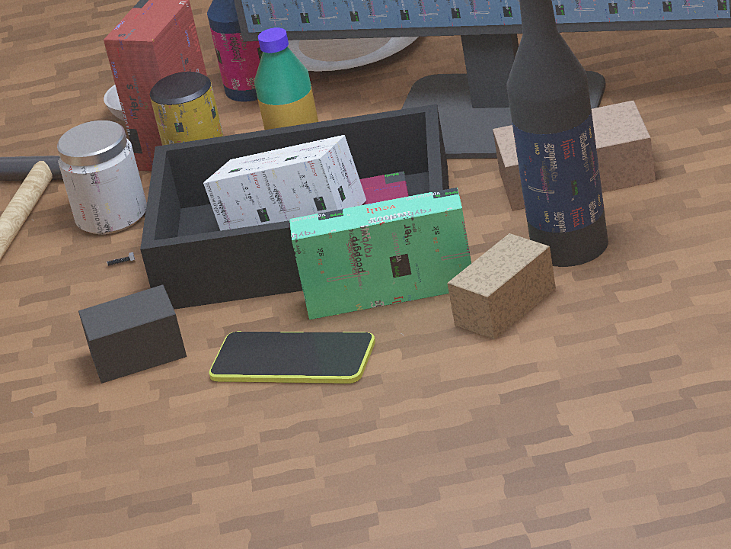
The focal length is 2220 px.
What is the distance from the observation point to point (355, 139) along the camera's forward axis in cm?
232.0

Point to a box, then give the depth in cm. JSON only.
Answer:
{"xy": [285, 184], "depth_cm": 220.5}

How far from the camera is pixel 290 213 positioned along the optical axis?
2.216 m

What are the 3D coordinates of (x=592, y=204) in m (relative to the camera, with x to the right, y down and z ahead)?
(0.217, -0.067, 2.129)

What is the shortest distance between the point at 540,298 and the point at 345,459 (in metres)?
0.275

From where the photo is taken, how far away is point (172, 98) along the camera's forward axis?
91.33 inches

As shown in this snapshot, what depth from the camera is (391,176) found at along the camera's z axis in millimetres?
2292

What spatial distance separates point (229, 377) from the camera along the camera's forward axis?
2.086 meters

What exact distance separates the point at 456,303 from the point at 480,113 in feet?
1.264

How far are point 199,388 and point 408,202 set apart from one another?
26.6cm

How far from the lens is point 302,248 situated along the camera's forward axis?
2110 millimetres

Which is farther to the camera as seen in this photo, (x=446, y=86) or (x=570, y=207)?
(x=446, y=86)

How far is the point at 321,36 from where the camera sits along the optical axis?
240.9 centimetres

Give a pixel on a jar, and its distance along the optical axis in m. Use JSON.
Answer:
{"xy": [101, 177], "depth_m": 2.309}

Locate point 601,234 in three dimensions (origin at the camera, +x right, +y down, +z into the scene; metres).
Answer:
(0.230, -0.039, 2.157)

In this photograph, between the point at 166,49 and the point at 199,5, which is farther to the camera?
the point at 199,5

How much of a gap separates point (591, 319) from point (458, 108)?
43.2cm

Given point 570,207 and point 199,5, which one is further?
point 199,5

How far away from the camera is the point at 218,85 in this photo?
259.0 cm
